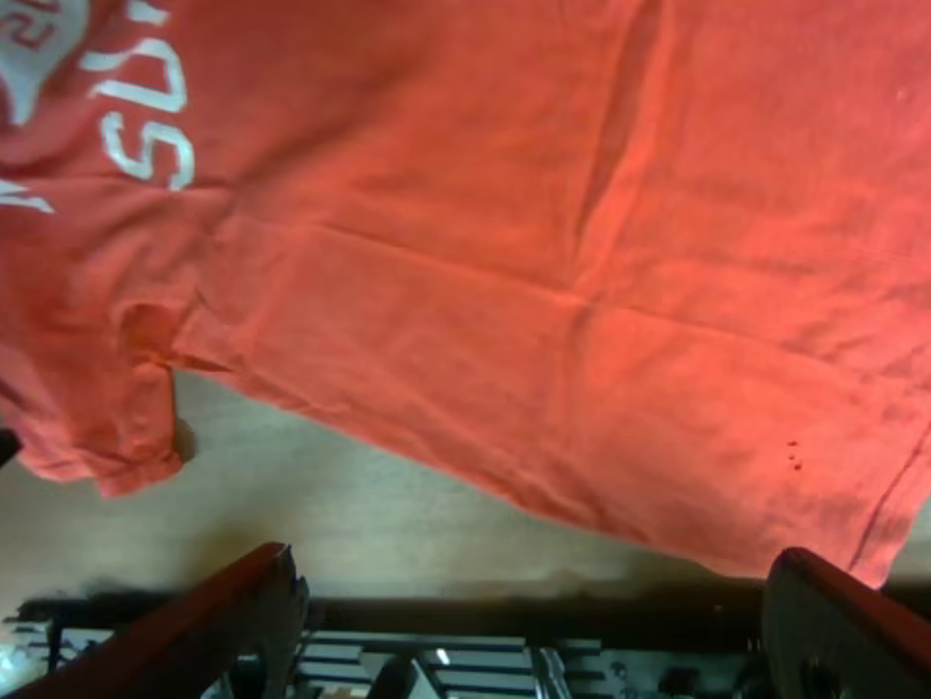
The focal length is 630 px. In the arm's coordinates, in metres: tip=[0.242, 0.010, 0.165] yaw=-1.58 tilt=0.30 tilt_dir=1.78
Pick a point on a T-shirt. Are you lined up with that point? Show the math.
T-shirt: pixel (651, 252)
Going straight down, the gripper lands at: (667, 231)
Error right in the picture ≈ -0.005 m
Error up in the picture ≈ -0.009 m
Picture right, in the arm's axes = (cos(yaw), sin(yaw)) = (cos(-1.58), sin(-1.58)) = (-0.009, -1.000)
Picture up, in the arm's axes = (-sin(yaw), cos(yaw)) = (1.000, -0.009)
Move = error right × picture right + error up × picture up = -0.005 × (-0.009, -1.000) + (-0.009) × (1.000, -0.009) = (-0.009, 0.005) m
Goal = tip + move = (0.242, 0.010) + (-0.009, 0.005) = (0.233, 0.015) m
Length of the move = √((-0.009)² + 0.005²) = 0.010 m
Lined up (within 0.02 m)? 0.010 < 0.02, so yes
